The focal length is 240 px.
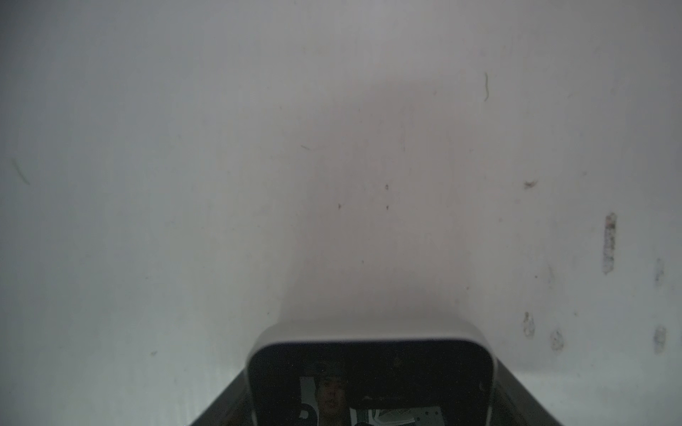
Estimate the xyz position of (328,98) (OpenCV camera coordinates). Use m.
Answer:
(-0.013, -0.044, 0.090)

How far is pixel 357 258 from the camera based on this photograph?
9.4cm

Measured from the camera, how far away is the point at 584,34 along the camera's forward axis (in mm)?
85

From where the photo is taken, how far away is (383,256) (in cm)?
9.4

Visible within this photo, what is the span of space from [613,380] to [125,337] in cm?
19.9

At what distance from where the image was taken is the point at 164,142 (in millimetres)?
91

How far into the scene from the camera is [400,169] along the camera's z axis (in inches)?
3.59

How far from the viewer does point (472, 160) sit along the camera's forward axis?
0.09m

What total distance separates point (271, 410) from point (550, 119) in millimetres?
135

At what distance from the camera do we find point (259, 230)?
94 millimetres

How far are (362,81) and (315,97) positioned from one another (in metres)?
0.02

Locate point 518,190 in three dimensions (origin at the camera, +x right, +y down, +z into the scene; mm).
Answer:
(58, -12, 91)

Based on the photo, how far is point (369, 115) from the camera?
90mm

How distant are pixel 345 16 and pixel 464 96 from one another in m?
0.05
